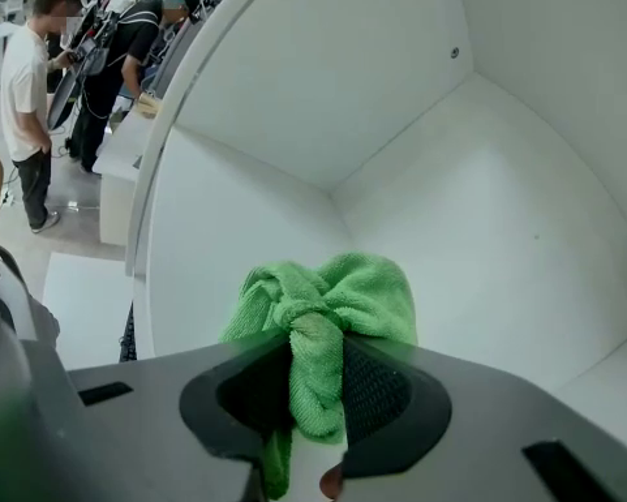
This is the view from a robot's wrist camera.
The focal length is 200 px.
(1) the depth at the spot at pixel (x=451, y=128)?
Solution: 0.198 m
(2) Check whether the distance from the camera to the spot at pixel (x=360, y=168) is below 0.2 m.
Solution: no
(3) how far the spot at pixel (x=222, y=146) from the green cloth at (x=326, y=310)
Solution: 0.191 m
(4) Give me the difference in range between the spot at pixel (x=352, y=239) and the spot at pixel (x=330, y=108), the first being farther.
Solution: 0.099 m
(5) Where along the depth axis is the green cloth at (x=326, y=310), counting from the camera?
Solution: 0.098 m
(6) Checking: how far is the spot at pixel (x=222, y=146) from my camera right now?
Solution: 0.180 m
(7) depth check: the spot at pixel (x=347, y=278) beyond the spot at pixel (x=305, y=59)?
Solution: no
